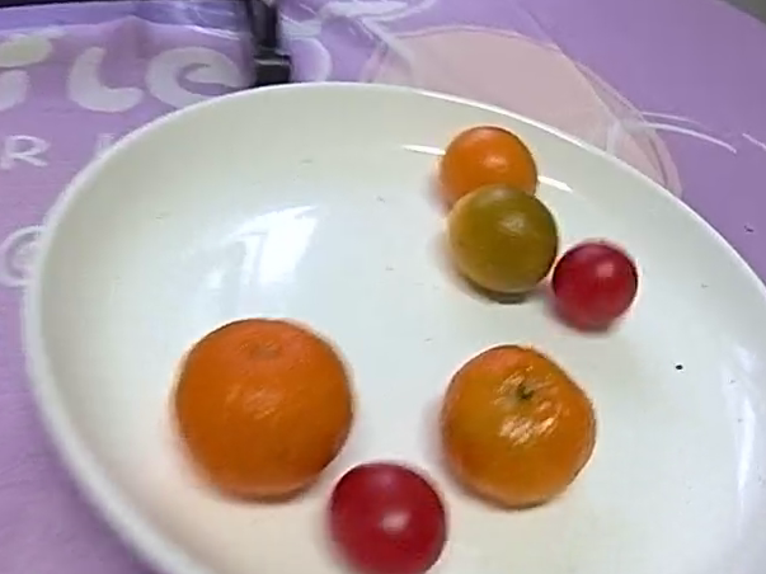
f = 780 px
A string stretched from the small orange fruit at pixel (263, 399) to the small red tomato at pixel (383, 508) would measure 1.5 in.
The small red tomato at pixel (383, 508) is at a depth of 7.0 in.
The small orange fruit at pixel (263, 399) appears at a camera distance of 7.2 in.
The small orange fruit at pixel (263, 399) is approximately 1.7 in in width.
